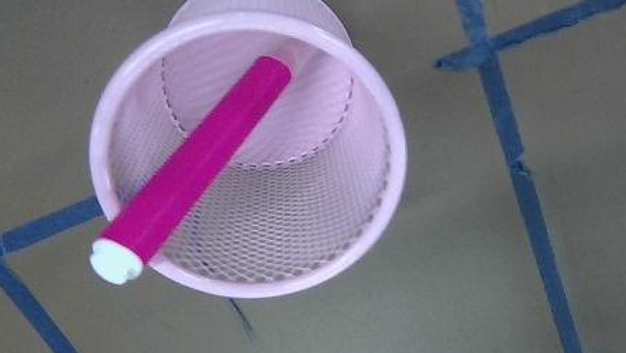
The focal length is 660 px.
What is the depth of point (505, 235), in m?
0.33
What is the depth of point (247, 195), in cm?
26.2
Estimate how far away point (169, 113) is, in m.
0.27
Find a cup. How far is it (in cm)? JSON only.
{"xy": [384, 153], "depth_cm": 20.9}
